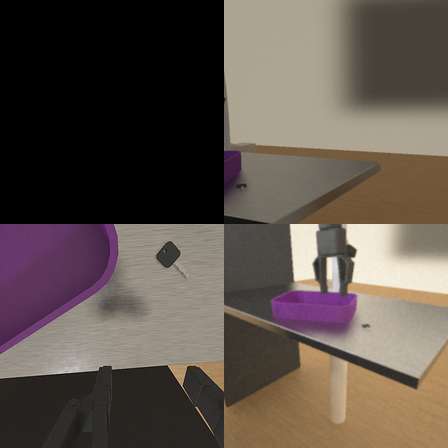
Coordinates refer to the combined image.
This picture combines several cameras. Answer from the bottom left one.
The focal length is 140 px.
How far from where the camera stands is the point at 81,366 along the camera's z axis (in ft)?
0.782

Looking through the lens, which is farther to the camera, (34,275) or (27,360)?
(27,360)

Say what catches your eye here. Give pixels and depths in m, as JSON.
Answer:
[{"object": "key", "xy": [171, 258], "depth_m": 0.174}]

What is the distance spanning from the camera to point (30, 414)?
22.88 inches

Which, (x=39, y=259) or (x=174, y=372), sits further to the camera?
(x=174, y=372)

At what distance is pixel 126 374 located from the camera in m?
0.769

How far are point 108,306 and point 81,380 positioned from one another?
63.5 centimetres

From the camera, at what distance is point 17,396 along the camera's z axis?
2.230 ft

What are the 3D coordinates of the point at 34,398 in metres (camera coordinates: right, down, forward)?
(-0.361, 0.292, 0.660)

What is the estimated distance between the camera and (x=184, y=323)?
0.213 metres

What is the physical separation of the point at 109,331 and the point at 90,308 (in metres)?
0.044

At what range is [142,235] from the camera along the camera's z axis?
16.7 centimetres

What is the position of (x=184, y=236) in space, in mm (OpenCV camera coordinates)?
(87, -119, 169)

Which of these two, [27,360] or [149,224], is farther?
[27,360]

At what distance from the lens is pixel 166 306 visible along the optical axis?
0.202 meters

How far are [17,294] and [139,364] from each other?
0.679ft

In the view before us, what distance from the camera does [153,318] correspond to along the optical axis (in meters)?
0.208

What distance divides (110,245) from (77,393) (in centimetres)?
67.0
